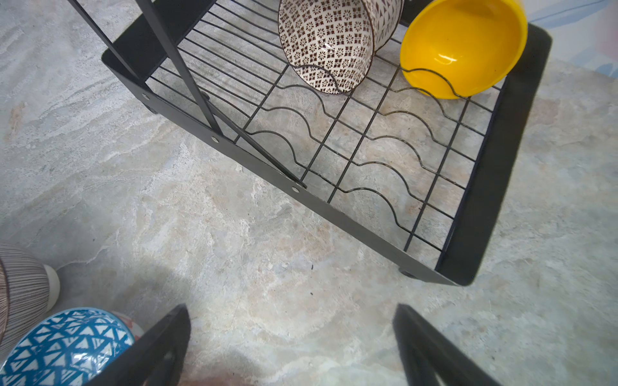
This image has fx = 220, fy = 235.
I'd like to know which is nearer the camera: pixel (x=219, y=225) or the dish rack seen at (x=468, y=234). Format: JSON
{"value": "dish rack seen at (x=468, y=234)"}
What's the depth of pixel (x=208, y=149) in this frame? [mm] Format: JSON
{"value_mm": 278}
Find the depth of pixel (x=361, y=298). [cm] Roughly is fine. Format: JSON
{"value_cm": 23}
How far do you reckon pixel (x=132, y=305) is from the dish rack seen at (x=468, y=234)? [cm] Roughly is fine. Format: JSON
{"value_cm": 34}
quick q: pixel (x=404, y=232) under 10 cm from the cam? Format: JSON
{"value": false}
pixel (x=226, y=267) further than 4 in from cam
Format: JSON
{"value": true}
